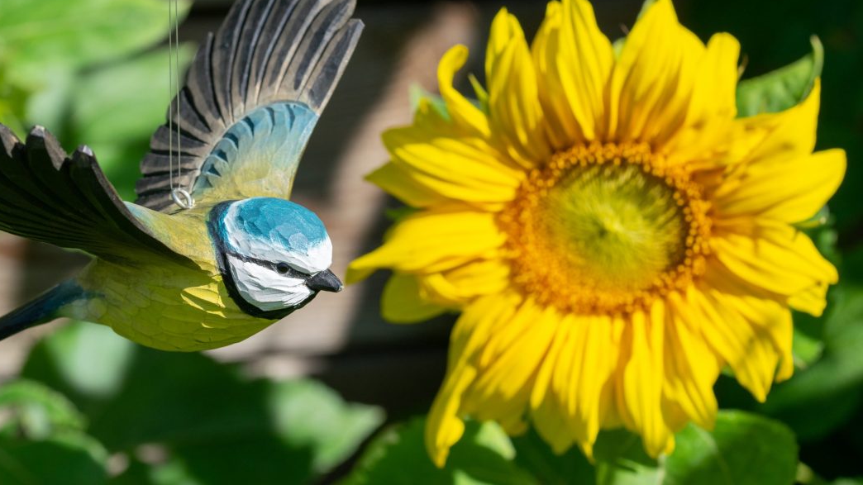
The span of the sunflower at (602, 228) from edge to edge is 144 millimetres.
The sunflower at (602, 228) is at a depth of 552 millimetres.
